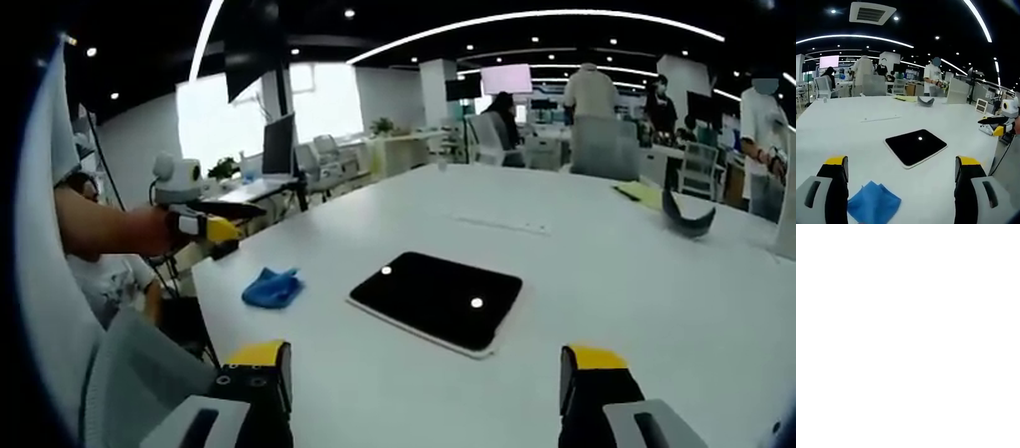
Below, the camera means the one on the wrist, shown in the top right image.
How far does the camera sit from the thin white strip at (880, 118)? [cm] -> 56.0 cm
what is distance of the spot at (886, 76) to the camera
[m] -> 4.212 m
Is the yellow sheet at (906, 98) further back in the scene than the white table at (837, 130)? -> Yep
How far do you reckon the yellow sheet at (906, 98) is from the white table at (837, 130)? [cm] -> 86.7 cm
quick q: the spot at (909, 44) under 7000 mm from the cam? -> Yep
